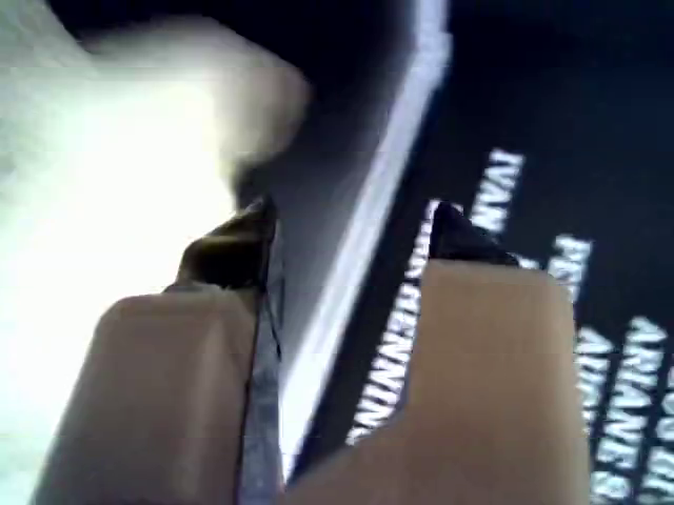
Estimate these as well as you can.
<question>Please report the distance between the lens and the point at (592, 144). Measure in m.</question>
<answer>about 0.526 m</answer>
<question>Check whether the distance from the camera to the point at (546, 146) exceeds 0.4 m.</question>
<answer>yes</answer>
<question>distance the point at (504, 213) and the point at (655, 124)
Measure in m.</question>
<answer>about 0.174 m</answer>
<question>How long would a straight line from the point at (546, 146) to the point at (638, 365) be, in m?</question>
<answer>about 0.224 m</answer>
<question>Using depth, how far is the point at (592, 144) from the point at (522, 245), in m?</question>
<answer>about 0.124 m</answer>
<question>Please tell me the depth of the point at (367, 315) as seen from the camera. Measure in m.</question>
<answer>about 0.522 m</answer>
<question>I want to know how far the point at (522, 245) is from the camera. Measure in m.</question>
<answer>about 0.515 m</answer>
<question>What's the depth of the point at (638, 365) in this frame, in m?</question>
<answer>about 0.474 m</answer>
